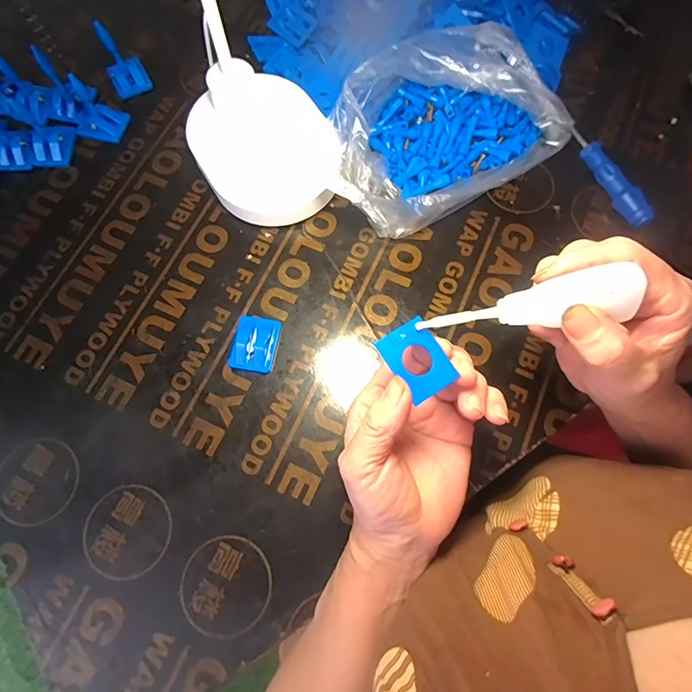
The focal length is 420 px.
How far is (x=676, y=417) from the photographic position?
0.879 feet

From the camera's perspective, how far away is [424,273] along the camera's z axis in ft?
1.187

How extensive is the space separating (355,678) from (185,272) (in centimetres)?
32.1

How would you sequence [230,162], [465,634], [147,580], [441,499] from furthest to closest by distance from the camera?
[230,162] → [147,580] → [441,499] → [465,634]

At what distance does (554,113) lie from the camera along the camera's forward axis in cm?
37.0

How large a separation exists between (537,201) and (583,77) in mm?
160

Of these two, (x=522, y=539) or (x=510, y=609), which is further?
(x=522, y=539)

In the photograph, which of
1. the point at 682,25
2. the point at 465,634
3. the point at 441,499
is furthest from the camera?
the point at 682,25

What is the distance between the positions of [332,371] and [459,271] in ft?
0.459

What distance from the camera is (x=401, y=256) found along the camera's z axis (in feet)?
1.202

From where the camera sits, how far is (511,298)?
0.221 m

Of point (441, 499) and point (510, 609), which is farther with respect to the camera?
point (441, 499)

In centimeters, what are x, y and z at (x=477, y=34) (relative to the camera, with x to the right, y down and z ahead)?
(11.4, -27.2, 36.7)

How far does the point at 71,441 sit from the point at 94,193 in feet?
0.751

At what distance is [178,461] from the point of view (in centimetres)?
31.7

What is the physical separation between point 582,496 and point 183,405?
28.6 centimetres

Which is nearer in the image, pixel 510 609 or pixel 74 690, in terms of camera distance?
pixel 510 609

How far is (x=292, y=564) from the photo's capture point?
0.294 meters

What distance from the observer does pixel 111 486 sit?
0.316 meters

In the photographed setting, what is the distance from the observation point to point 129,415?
330mm

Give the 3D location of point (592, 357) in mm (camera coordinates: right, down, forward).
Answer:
(122, 6, 208)

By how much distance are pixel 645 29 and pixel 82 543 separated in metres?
0.685

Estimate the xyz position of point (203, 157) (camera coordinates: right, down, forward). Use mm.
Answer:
(-127, -168, 374)
